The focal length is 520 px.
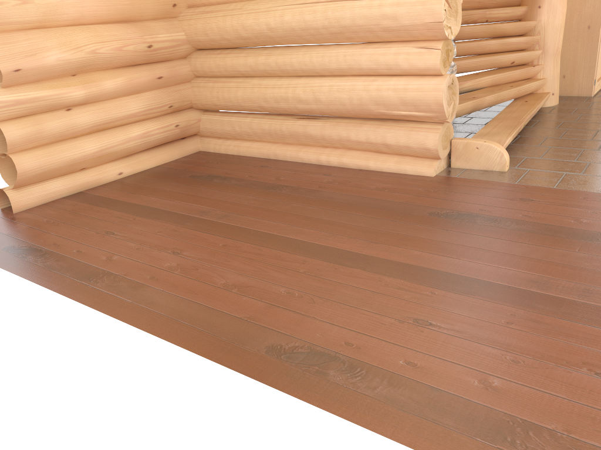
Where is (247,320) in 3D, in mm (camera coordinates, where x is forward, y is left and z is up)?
(2792, 282, -512)

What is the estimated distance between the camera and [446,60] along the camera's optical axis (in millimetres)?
4461

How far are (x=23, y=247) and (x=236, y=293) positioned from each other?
2.01 metres

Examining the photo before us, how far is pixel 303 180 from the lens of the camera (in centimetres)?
499

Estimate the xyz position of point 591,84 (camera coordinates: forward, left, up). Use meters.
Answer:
(7.40, -4.14, 2.01)

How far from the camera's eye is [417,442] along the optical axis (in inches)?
75.6

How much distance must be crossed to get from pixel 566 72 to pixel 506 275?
582cm

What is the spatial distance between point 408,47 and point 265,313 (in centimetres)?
288

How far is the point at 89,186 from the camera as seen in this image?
5.34 meters

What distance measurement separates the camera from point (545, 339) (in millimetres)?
2416

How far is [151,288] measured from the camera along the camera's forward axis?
322cm

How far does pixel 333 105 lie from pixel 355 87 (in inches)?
12.5

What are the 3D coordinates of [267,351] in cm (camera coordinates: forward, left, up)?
(252, 16, -61)

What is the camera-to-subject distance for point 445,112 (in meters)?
4.50

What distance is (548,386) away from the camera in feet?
7.00

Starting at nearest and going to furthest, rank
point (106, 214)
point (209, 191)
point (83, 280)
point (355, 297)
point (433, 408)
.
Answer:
1. point (433, 408)
2. point (355, 297)
3. point (83, 280)
4. point (106, 214)
5. point (209, 191)

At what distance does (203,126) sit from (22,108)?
2.14 metres

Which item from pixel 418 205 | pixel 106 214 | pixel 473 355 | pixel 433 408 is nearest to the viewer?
pixel 433 408

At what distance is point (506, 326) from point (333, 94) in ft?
10.4

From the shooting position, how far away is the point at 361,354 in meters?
2.43

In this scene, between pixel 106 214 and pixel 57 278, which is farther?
pixel 106 214

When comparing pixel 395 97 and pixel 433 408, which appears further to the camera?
pixel 395 97

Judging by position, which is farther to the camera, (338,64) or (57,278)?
(338,64)
